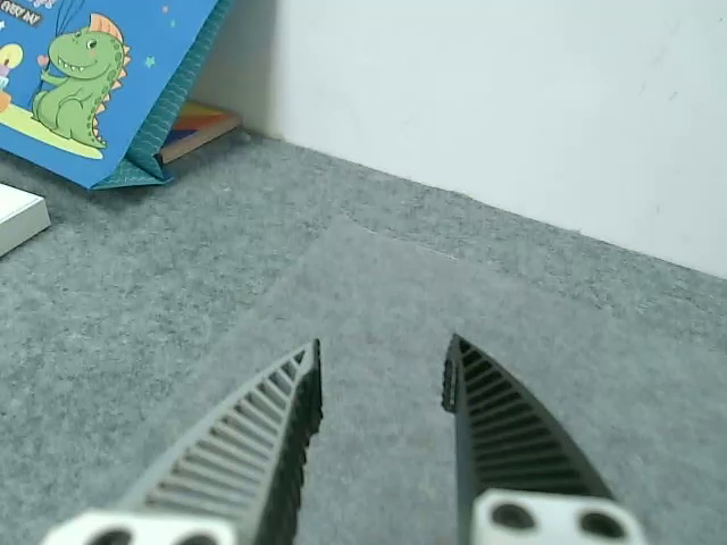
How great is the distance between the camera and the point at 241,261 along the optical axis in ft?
1.164

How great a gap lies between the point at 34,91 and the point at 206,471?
404 millimetres

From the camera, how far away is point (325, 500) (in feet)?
0.757

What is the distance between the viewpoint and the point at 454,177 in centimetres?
46.9

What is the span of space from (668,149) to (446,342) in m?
0.240

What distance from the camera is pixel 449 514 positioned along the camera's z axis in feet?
0.768

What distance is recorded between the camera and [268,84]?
0.491m

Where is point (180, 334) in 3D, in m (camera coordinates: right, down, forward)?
(-0.105, 0.036, 0.295)

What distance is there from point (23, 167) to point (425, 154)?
332mm

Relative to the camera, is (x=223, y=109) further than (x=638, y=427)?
Yes

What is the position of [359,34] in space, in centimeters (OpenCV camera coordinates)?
(-0.2, -20.2, 43.7)

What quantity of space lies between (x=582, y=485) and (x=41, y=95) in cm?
43.6

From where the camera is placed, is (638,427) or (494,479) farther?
(638,427)

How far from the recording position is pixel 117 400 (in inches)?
10.04

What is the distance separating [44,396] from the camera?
0.823ft

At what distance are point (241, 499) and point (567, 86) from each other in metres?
0.407

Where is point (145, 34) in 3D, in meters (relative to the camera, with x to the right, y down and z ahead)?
(-0.161, -0.177, 0.383)

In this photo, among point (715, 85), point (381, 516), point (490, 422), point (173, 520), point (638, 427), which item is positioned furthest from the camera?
point (715, 85)

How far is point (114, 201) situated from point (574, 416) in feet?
1.145

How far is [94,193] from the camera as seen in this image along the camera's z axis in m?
0.393

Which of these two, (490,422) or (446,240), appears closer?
(490,422)

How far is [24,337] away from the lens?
0.907 ft

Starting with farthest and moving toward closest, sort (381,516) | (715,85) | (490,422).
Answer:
(715,85), (381,516), (490,422)
